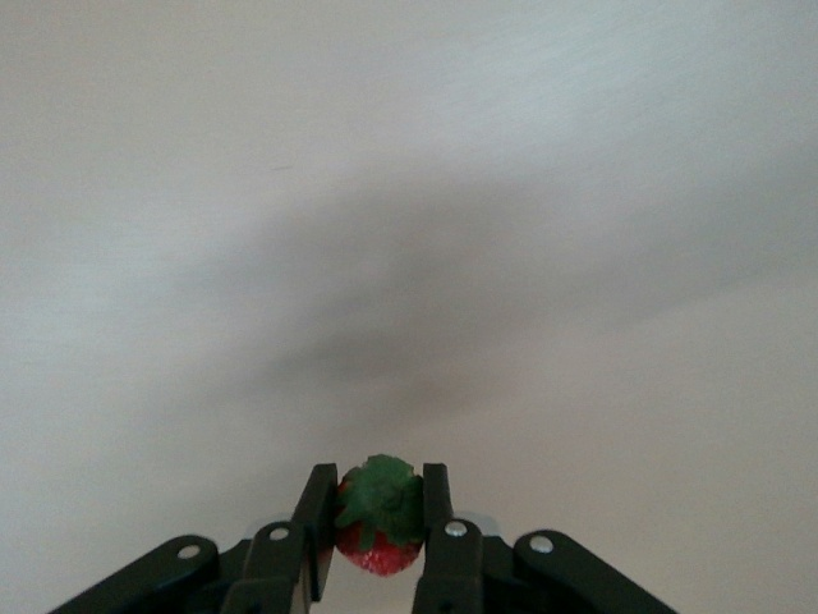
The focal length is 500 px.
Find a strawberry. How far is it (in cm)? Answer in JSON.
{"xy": [378, 508], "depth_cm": 14.4}
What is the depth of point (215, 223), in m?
0.291
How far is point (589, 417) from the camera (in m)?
0.301
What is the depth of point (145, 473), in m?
0.356
